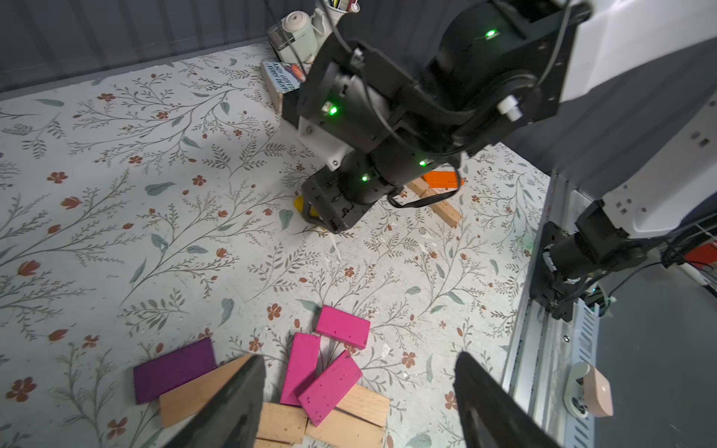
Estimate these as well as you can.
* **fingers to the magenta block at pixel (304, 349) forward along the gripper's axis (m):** 0.116
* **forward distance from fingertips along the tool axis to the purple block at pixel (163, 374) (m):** 0.079
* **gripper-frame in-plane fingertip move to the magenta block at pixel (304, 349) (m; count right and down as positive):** [-0.055, 0.140]
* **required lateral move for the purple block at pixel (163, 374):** left
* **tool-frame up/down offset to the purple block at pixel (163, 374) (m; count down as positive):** 0.123
